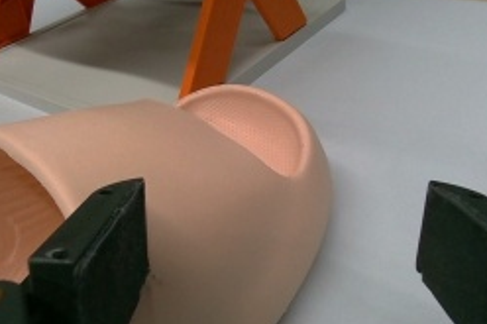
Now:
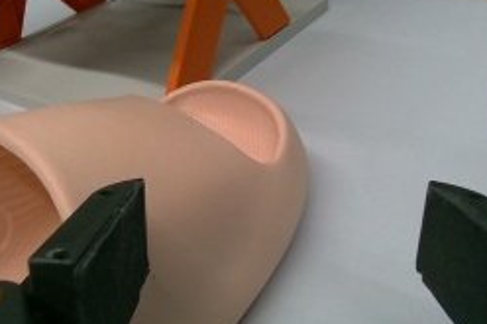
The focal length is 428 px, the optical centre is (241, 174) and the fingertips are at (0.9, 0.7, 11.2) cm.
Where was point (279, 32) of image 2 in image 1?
[296, 33]
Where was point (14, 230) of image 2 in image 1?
[22, 243]
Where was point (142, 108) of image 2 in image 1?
[155, 115]
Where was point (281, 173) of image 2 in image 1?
[305, 187]
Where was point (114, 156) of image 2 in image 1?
[126, 166]
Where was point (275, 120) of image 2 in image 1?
[298, 129]
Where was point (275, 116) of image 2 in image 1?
[298, 125]
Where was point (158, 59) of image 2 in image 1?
[171, 59]
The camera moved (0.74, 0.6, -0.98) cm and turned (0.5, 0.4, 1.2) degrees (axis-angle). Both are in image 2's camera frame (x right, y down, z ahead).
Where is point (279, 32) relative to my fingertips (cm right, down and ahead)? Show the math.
Match in image 1: (296, 33)
Lens distortion: small
Corrected for the turn = (296, 33) rotated by (-0.5, -0.4, -1.2) degrees = (290, 36)
Disparity in x = 290 - 279 = 11 px
Pixels from centre = 290 - 241 = 49 px
Depth = (focal length · move right - pixels from centre · move ahead) / disparity = (428 · 0.74 - 49 · (-0.98)) / 11 = (316.72 - (-48.02)) / 11 = 364.74 / 11 = 33.2 cm
Right of the camera = (x - centre x) · depth / focal length = (279 - 241) · 33.2 / 428 = 2.9 cm
Down from the camera = (y - centre y) · depth / focal length = (32 - 174) · 33.2 / 428 = -11.0 cm
Offset = (right, down, depth) - fingertips = (2.9, -11.0, 33.2) - (0.9, 0.7, 11.2) = (2.0, -11.7, 22.0) cm
Would closing now pinch that exact spot? no
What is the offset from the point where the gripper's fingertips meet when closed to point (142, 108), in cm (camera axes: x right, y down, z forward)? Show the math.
Match in image 1: (155, 115)
Lens distortion: small
Corrected for the turn = (155, 115) rotated by (-0.5, -0.4, -1.2) degrees = (151, 121)
Disparity in y = 121 - 108 = 13 px
Pixels from centre = 121 - 174 = -53 px
Depth = (focal length · move down - pixels from centre · move ahead) / disparity = (428 · 0.6 - (-53) · (-0.98)) / 13 = (256.8 - 51.94) / 13 = 204.86 / 13 = 15.8 cm
Right of the camera = (x - centre x) · depth / focal length = (142 - 241) · 15.8 / 428 = -3.7 cm
Down from the camera = (y - centre y) · depth / focal length = (108 - 174) · 15.8 / 428 = -2.4 cm
Offset = (right, down, depth) - fingertips = (-3.7, -2.4, 15.8) - (0.9, 0.7, 11.2) = (-4.6, -3.1, 4.6) cm
Would closing now pinch that exact spot? no
